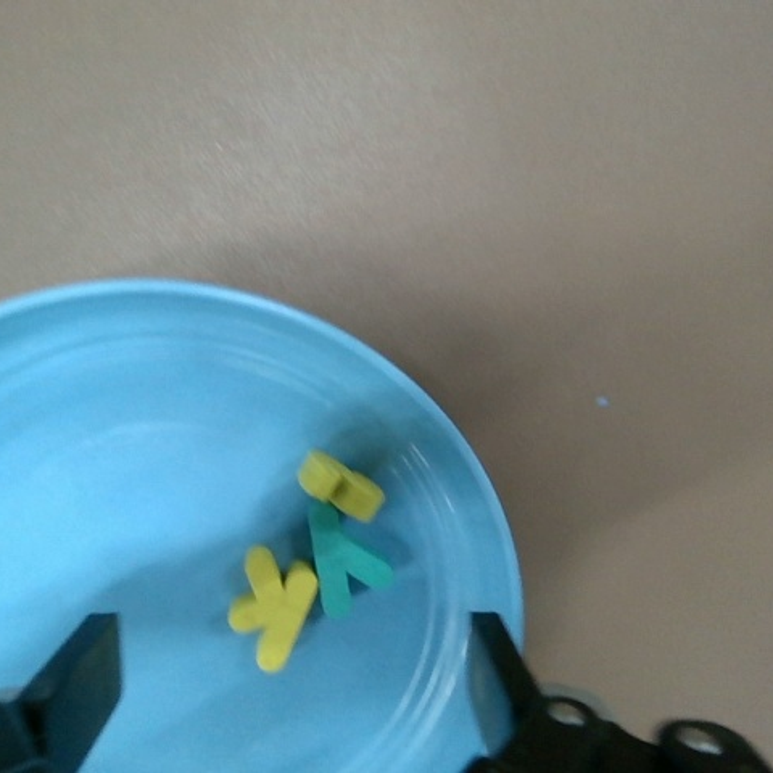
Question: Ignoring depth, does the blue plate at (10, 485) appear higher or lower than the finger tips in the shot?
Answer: higher

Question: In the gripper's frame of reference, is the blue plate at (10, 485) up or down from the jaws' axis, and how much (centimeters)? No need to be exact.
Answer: up: 4 cm

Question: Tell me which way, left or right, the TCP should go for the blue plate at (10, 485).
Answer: left

